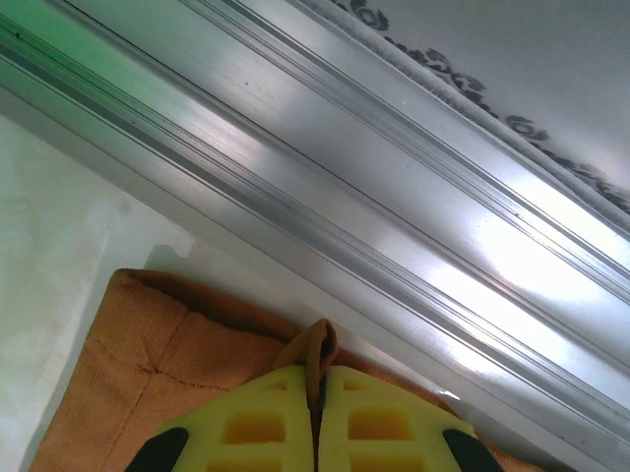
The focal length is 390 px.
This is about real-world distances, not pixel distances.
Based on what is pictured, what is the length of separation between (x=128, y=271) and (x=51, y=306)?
24 millimetres

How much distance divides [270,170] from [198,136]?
0.02 metres

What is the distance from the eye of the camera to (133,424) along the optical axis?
10.0 cm

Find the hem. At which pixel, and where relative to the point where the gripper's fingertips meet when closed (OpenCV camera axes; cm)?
(317,344), offset (0.0, -1.2, -0.7)

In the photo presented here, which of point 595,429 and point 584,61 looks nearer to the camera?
point 584,61

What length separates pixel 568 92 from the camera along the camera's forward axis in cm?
8.2

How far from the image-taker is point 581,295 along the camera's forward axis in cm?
10.2

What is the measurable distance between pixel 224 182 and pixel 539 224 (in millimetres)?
79

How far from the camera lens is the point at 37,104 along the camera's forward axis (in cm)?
8.7

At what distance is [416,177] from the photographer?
0.304 feet

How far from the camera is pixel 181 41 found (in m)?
0.09

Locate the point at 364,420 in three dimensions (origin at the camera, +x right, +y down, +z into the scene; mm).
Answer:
(9, 33, 71)

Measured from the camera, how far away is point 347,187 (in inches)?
3.62

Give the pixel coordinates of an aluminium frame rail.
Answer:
(394, 226)

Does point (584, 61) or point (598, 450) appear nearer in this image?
point (584, 61)

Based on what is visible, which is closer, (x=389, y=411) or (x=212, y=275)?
(x=389, y=411)

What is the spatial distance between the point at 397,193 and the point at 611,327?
2.80 inches

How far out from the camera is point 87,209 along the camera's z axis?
92mm

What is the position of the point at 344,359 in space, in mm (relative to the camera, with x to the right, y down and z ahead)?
(8, 31, 102)
